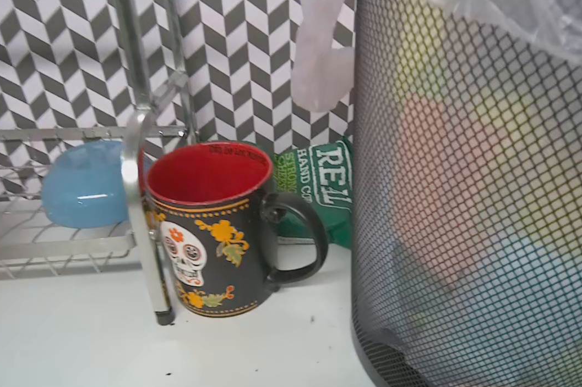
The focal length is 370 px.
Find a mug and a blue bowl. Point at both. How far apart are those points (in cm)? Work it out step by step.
Mug: at (232, 258), depth ≈ 27.9 cm
Blue bowl: at (85, 200), depth ≈ 32.2 cm
Offset in the image plane ≈ 13.9 cm
Depth offset = 32.2 − 27.9 = 4.3 cm
Straight-line distance = √(offset in the image plane² + depth offset²) = √(13.9² + 4.3²) = 14.5 cm
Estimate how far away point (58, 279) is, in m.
0.361
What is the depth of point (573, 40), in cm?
9.4
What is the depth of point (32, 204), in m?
0.464
